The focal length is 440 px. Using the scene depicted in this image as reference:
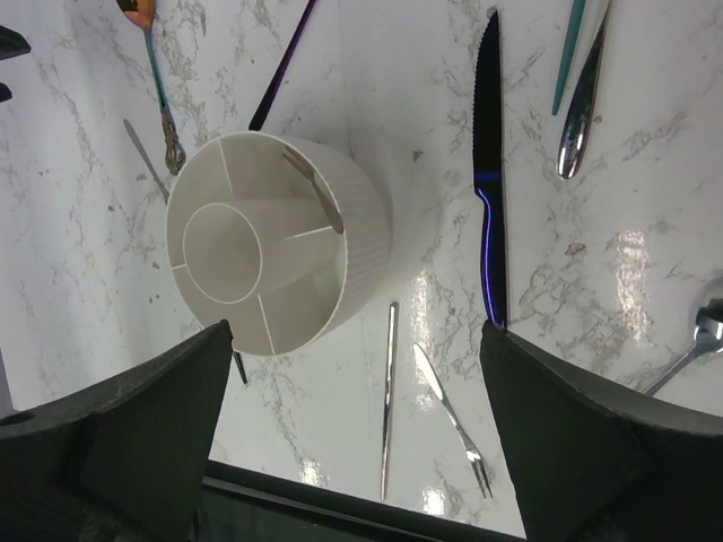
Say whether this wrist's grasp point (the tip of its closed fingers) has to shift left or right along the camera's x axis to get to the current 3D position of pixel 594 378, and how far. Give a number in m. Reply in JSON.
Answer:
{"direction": "right", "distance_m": 0.053}

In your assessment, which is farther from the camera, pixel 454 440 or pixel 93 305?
pixel 93 305

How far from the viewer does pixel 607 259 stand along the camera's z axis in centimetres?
28.5

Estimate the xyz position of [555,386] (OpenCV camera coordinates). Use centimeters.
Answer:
(4.1, 2.4, 9.2)

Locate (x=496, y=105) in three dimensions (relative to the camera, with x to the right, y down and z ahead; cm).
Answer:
(9.2, -11.1, 29.4)

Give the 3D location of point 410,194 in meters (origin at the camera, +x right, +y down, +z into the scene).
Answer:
(0.039, -0.058, 0.333)

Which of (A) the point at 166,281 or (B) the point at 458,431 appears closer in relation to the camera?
(B) the point at 458,431

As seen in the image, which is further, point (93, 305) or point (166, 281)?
point (93, 305)

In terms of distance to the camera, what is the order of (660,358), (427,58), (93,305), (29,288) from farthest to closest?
(29,288), (93,305), (427,58), (660,358)

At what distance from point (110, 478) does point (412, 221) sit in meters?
0.282

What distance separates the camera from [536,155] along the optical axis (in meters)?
0.292

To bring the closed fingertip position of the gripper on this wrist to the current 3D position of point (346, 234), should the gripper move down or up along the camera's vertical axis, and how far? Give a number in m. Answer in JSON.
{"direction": "up", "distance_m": 0.042}

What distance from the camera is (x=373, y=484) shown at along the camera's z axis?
0.396 metres

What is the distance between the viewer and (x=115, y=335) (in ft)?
1.689

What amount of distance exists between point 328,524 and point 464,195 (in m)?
0.336

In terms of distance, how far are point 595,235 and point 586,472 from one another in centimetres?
24.1

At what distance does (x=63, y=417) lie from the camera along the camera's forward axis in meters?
0.075

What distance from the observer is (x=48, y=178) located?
51.7cm

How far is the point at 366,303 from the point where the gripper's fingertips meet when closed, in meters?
0.183

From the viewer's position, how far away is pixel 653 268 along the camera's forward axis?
27.5cm

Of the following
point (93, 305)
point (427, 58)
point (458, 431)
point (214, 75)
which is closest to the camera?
point (427, 58)

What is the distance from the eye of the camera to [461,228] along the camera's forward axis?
32.2cm

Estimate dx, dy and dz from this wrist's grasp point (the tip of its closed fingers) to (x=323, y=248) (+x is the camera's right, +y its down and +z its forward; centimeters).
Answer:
(-2.3, -3.7, 15.6)

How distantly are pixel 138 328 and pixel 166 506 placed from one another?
17.54 inches

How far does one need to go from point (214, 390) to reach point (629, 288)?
0.266 m

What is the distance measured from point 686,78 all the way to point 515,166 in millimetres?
103

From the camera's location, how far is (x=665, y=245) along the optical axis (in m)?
0.270
